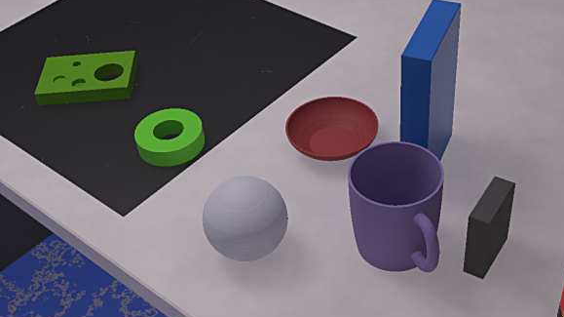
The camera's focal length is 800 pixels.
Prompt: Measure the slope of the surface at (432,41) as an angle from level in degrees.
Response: 0

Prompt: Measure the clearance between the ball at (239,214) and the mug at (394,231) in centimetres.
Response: 5.5

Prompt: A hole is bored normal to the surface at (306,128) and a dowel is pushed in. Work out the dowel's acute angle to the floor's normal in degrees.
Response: 35

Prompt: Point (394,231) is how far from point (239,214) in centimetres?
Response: 12.8

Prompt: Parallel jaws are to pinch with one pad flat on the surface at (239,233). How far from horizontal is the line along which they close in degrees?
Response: 27

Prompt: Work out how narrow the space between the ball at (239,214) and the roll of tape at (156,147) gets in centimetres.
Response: 10.1

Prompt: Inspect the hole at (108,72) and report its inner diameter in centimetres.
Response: 3.4

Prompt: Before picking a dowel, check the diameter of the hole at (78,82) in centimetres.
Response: 1.6

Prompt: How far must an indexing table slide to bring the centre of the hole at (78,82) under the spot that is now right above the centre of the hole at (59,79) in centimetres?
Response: 2.5

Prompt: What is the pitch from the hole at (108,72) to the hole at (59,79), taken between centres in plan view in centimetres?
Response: 5.5

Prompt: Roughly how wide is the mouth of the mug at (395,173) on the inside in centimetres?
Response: 7.5

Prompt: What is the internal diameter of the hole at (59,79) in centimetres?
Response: 1.4

